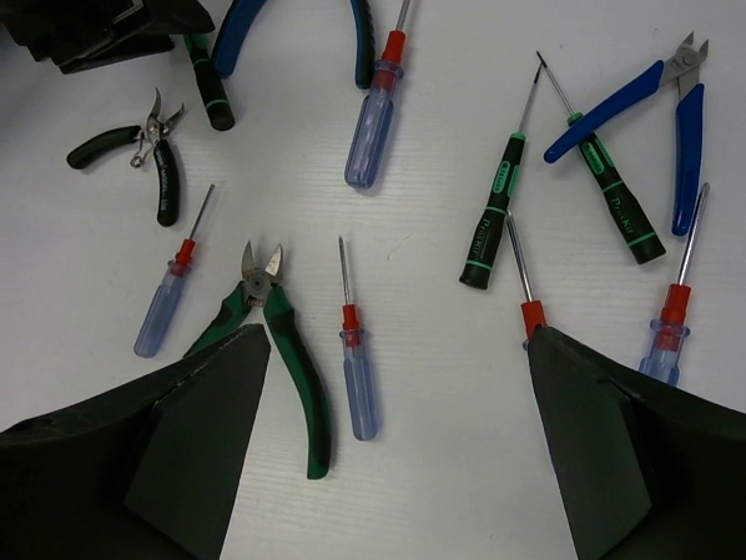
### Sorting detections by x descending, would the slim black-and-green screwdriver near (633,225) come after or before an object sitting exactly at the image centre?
Before

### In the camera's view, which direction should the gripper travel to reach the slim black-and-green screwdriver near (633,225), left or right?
Right

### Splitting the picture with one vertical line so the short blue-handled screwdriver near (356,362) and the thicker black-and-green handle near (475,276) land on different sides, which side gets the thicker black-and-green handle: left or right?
Right

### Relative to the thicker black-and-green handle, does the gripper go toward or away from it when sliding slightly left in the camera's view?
Away from

